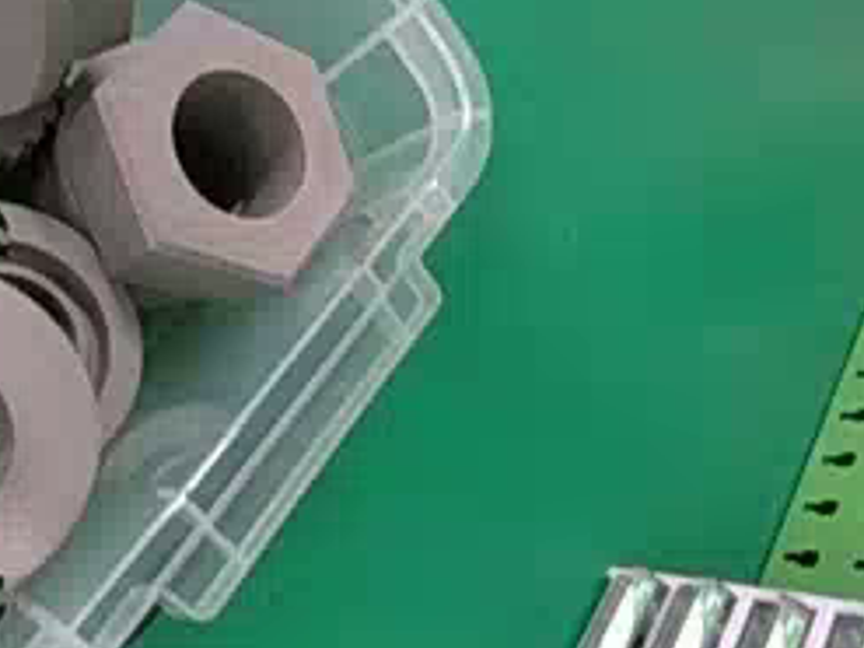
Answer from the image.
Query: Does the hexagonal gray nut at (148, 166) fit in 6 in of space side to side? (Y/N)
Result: Y
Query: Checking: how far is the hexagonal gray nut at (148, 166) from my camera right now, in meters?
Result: 0.238 m
